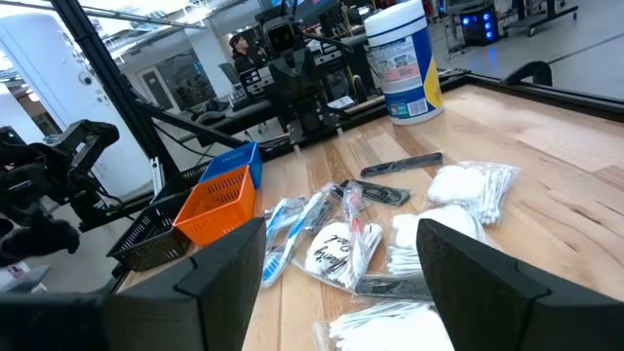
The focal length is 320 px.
### If we cropped this photo down to only its left half, would the part of the orange tray located at column 209, row 220 still be in it?
yes

### Of the gripper's left or right sides in the wrist camera view, which one lacks the blue-bristled toothbrush located at column 278, row 257?
right

### Is the strip of image to the left of the orange tray located at column 209, row 220 wider than the strip to its right?
no

